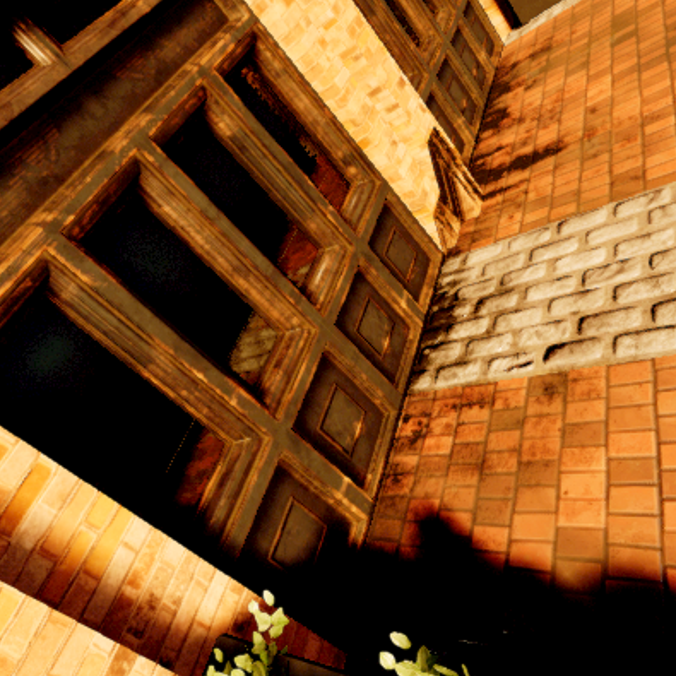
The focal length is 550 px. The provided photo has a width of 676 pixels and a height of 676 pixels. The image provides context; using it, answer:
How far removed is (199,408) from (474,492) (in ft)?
4.70

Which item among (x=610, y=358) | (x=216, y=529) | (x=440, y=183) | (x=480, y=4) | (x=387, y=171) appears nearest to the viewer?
(x=216, y=529)

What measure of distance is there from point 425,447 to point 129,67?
2636 millimetres

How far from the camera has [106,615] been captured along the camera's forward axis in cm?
194

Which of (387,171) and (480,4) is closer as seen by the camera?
(387,171)

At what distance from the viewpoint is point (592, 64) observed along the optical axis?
4.91 meters

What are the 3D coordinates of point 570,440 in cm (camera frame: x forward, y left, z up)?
(274, -107, -47)

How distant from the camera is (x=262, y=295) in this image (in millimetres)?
3043

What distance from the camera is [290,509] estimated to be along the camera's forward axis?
289cm

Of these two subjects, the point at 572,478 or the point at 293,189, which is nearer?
the point at 572,478

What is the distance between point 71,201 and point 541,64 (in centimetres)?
510

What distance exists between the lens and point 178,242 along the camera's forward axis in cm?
280

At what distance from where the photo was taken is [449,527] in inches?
112

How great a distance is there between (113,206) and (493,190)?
3.21 meters

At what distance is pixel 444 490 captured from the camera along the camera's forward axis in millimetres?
3007

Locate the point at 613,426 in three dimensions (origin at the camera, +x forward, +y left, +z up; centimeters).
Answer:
(265, -122, -39)

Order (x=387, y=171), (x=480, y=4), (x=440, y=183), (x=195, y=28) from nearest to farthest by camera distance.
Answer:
1. (x=195, y=28)
2. (x=387, y=171)
3. (x=440, y=183)
4. (x=480, y=4)

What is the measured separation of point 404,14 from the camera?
527 centimetres

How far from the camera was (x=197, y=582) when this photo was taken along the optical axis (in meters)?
2.22

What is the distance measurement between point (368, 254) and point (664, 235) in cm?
168

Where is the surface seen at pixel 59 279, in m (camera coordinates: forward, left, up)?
(2.18, 1.18, 0.25)

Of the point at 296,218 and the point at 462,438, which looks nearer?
the point at 462,438

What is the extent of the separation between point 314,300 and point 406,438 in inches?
39.4
